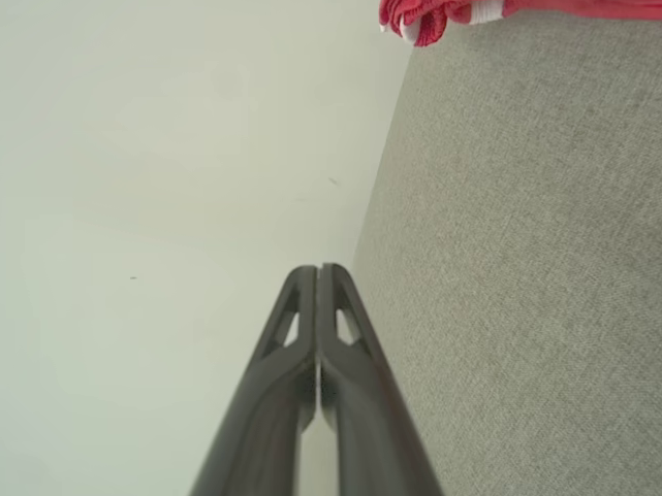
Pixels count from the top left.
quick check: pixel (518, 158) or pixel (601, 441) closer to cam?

pixel (601, 441)

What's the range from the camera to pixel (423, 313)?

13.2 inches

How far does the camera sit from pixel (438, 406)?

11.5 inches

